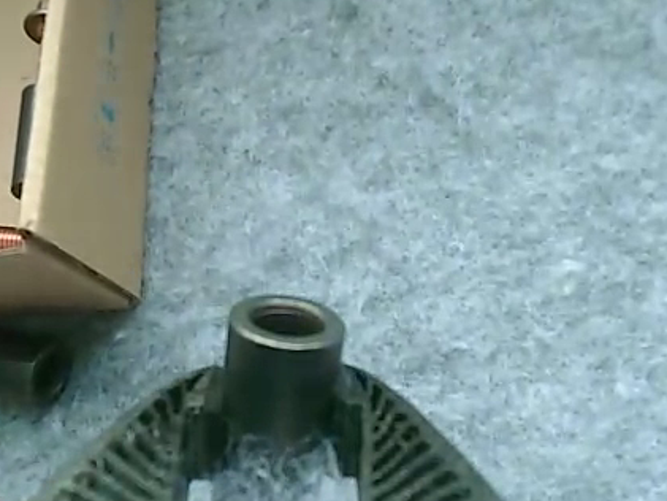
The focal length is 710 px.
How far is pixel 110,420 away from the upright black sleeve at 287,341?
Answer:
Approximately 111 mm.
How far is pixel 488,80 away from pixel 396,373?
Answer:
Approximately 86 mm.
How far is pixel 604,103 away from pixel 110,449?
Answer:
Approximately 154 mm.
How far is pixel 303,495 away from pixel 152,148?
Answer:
Approximately 140 mm.
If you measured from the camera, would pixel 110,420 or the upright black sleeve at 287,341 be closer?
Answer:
The upright black sleeve at 287,341.
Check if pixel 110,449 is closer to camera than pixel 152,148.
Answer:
Yes.
